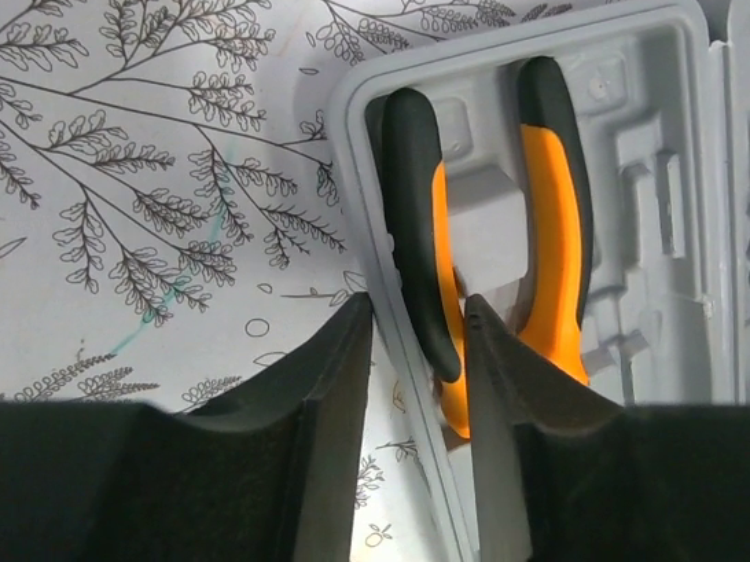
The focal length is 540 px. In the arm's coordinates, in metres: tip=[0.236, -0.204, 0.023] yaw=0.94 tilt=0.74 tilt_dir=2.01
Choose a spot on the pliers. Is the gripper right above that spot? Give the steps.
Pliers: pixel (415, 177)
Spot straight below the gripper: (415, 306)
Gap right in the image ≈ -0.003 m
Gap up in the image ≈ 0.036 m
Image right, in the arm's axes = (cos(yaw), sin(yaw)) = (cos(0.94), sin(0.94)) = (0.590, 0.808)
Image up, in the arm's axes = (-sin(yaw), cos(yaw)) = (-0.808, 0.590)
Move = gap right · image right + gap up · image up = -0.003 · (0.590, 0.808) + 0.036 · (-0.808, 0.590) = (-0.031, 0.019) m
Goal = tip + move = (0.236, -0.204) + (-0.031, 0.019) = (0.205, -0.185) m
Distance to move = √((-0.031)² + 0.019²) = 0.036 m
Lined up (within 0.02 m)? 0.036 ≥ 0.02, so no
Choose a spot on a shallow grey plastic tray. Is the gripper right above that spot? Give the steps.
Shallow grey plastic tray: pixel (725, 143)
Spot straight below the gripper: (415, 306)
Gap right in the image ≈ 0.120 m
Gap up in the image ≈ 0.043 m
Image right, in the arm's axes = (cos(yaw), sin(yaw)) = (cos(0.94), sin(0.94)) = (0.590, 0.808)
Image up, in the arm's axes = (-sin(yaw), cos(yaw)) = (-0.808, 0.590)
Move = gap right · image right + gap up · image up = 0.120 · (0.590, 0.808) + 0.043 · (-0.808, 0.590) = (0.036, 0.122) m
Goal = tip + move = (0.236, -0.204) + (0.036, 0.122) = (0.272, -0.082) m
Distance to move = √(0.036² + 0.122²) = 0.127 m
Lined up (within 0.02 m)? 0.127 ≥ 0.02, so no
